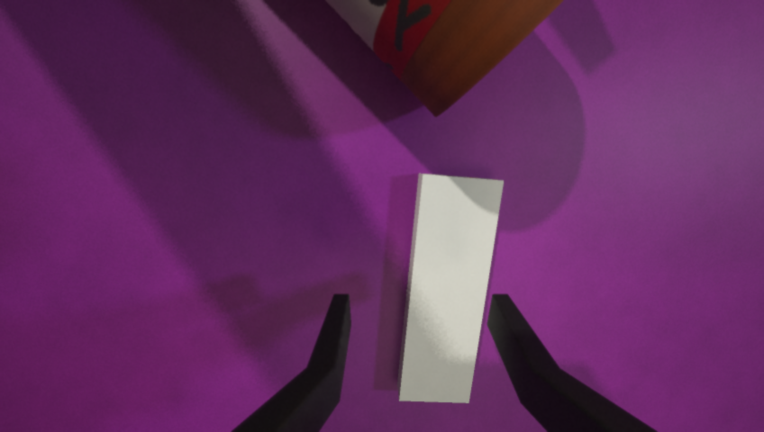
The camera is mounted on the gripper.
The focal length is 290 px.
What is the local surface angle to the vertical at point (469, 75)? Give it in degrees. 38 deg
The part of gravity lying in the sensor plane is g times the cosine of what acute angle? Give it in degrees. 79 deg
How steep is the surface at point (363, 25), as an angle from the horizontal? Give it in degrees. 83 deg
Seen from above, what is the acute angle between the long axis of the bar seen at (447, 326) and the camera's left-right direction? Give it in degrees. 85 deg
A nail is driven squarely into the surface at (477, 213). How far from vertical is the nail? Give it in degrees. 0 deg
